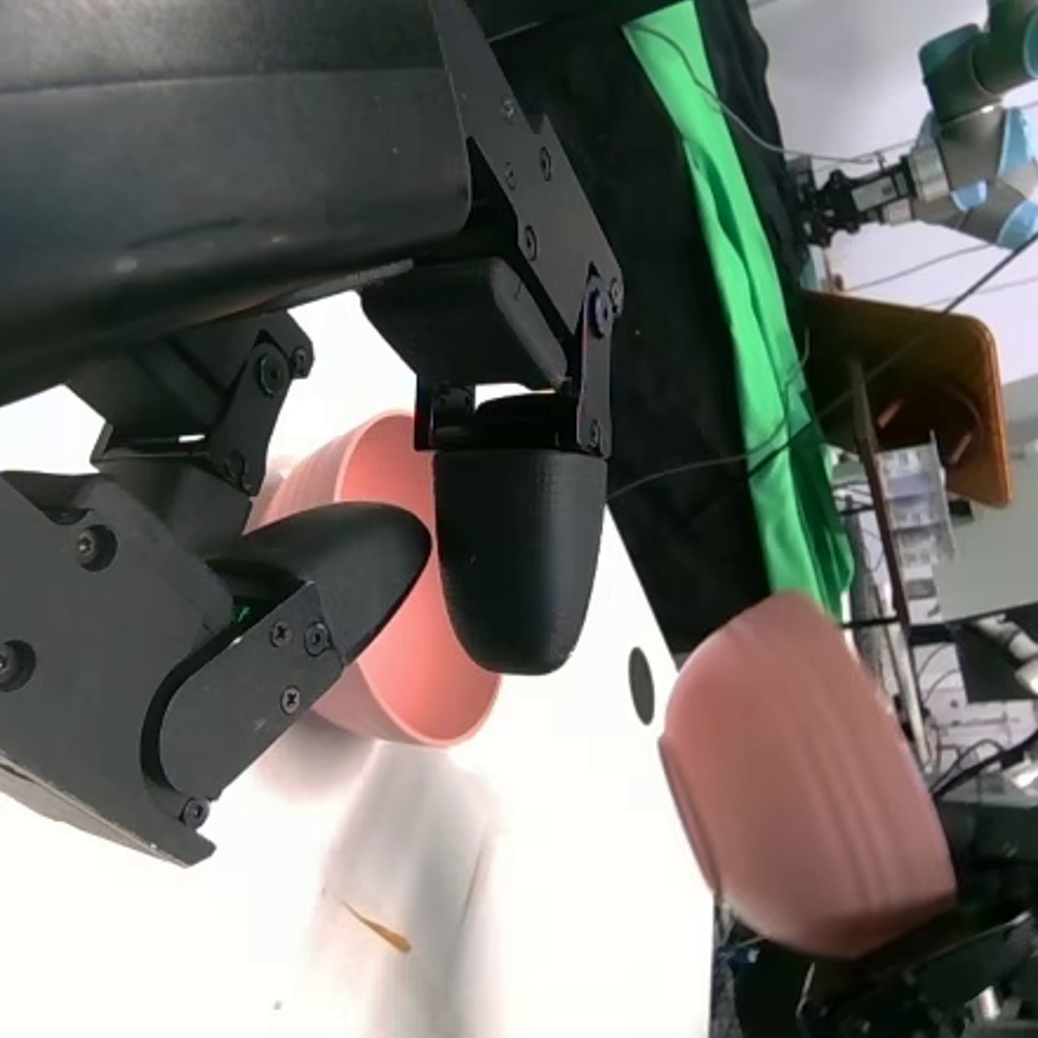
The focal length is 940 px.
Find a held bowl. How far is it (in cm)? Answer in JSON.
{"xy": [794, 782], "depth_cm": 26.8}
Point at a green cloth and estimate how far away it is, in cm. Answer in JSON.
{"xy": [714, 189], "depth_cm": 98.0}
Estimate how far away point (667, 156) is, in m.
0.923
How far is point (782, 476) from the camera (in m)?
1.072
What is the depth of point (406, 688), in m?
0.350
